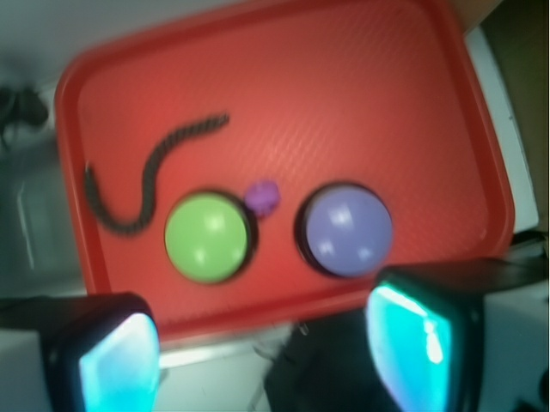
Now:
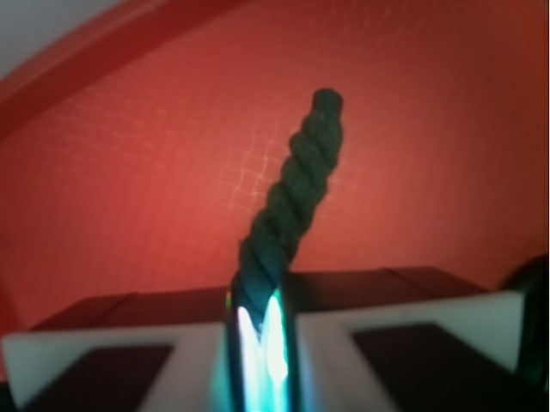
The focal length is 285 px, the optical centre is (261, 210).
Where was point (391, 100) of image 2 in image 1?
[284, 90]
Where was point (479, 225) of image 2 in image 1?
[315, 162]
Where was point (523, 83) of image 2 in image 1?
[366, 95]
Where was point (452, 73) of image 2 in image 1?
[322, 83]
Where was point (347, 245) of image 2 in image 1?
[244, 155]
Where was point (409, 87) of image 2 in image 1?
[296, 85]
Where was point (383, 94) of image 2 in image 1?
[281, 87]
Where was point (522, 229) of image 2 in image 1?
[340, 171]
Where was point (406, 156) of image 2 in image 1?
[284, 119]
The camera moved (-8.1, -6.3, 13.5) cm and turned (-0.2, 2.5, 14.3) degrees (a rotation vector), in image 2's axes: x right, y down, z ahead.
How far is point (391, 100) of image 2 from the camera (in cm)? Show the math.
Match in image 1: (284, 90)
Lens distortion: small
Corrected for the turn = (284, 90) rotated by (0.2, -2.5, -14.3) degrees = (241, 88)
Shift in x = 241 - 391 = -150 px
Pixels from centre = 241 - 261 = -20 px
Depth = (focal length · move right - pixels from centre · move ahead) / shift = (285 · (-8.1) - (-20) · 13.5) / (-150) = (-2308.5 - (-270)) / (-150) = -2038.5 / (-150) = 13.6 cm
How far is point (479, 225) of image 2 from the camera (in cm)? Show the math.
Match in image 1: (315, 162)
Lens distortion: too large to triangulate
Estimated depth ≈ 13.3 cm
